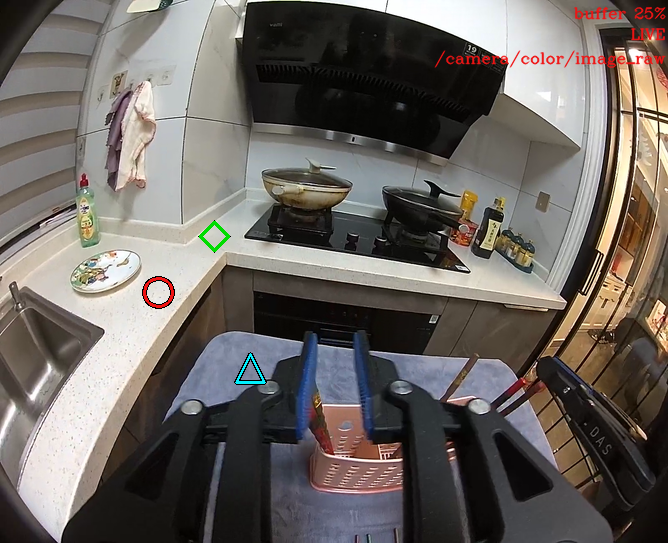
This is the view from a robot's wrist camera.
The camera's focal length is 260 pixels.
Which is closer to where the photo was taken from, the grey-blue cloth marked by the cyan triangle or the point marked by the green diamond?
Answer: The grey-blue cloth marked by the cyan triangle
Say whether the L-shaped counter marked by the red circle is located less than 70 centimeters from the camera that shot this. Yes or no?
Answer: Yes
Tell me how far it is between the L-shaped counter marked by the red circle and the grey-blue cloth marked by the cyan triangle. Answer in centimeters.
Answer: About 24.8 centimeters
